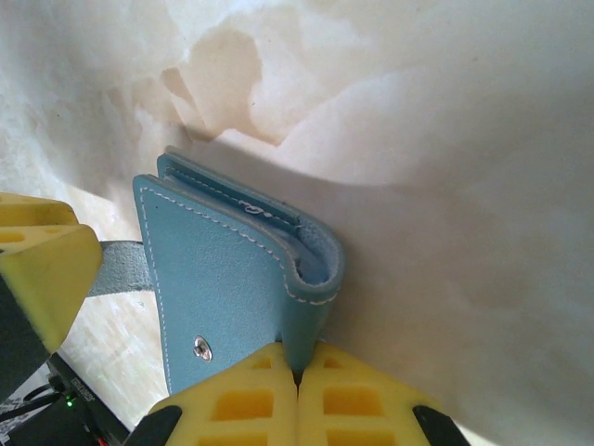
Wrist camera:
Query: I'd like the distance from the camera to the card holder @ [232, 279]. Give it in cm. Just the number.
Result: 9.1
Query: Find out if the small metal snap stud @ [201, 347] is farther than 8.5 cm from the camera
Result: Yes
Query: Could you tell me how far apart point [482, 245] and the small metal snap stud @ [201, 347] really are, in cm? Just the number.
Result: 8.8
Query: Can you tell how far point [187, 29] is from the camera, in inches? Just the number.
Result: 3.6
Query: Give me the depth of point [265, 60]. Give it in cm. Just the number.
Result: 8.0
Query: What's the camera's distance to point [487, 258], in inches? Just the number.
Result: 2.6
